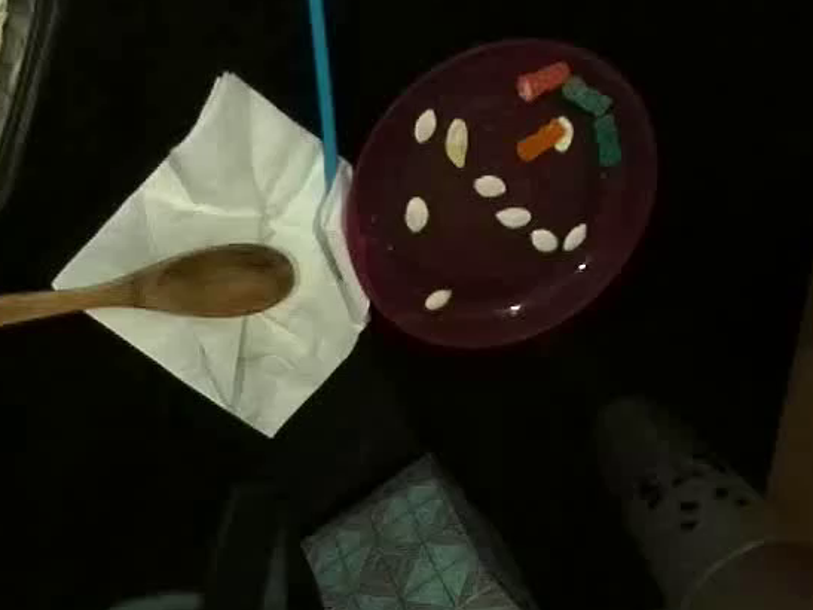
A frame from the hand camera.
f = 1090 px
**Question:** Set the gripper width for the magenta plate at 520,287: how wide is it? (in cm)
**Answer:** The real width of the magenta plate at 520,287 is roughly 18.7 cm.

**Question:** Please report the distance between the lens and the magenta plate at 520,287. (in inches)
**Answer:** The magenta plate at 520,287 is at a depth of 26.5 in.

